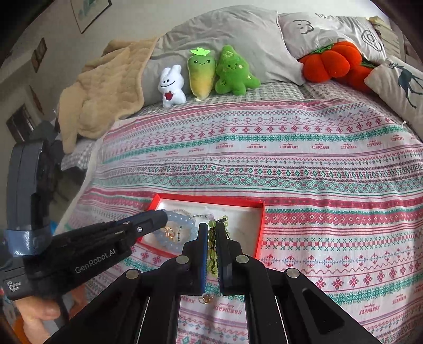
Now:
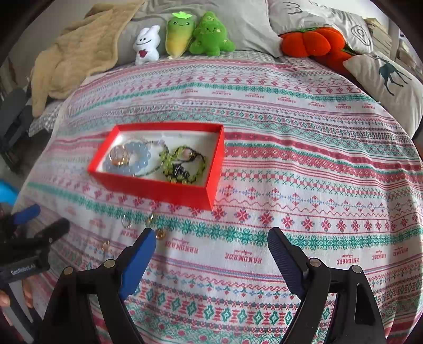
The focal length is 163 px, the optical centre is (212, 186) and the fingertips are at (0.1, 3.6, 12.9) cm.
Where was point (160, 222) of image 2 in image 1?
[208, 289]
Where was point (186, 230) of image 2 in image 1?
[232, 296]
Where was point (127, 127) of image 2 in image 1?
[169, 195]
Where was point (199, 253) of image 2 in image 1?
[242, 314]
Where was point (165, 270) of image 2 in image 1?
[213, 327]
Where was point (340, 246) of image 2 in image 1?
[364, 298]
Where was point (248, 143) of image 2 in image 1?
[287, 208]
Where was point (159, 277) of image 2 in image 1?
[207, 332]
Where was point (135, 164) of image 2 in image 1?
[185, 239]
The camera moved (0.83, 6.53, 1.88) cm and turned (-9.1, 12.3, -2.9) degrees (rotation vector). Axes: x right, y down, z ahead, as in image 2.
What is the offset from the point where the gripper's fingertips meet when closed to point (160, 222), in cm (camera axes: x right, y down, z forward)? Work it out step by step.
Same point in image 1: (208, 289)
Lens distortion: too large to triangulate
Estimated depth ≈ 19.3 cm
Right of the camera ≈ -6.4 cm
Down from the camera ≈ 4.6 cm
Offset = (right, down, depth) - fingertips = (-6.4, 4.6, 19.3) - (0.1, 3.6, 12.9) = (-6.5, 1.0, 6.4) cm
Between the fingers? no
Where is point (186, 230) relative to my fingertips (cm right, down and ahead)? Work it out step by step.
Same point in image 1: (232, 296)
Lens distortion: too large to triangulate
Estimated depth ≈ 18.5 cm
Right of the camera ≈ -3.0 cm
Down from the camera ≈ 5.2 cm
Offset = (right, down, depth) - fingertips = (-3.0, 5.2, 18.5) - (0.1, 3.6, 12.9) = (-3.1, 1.6, 5.6) cm
Between the fingers? no
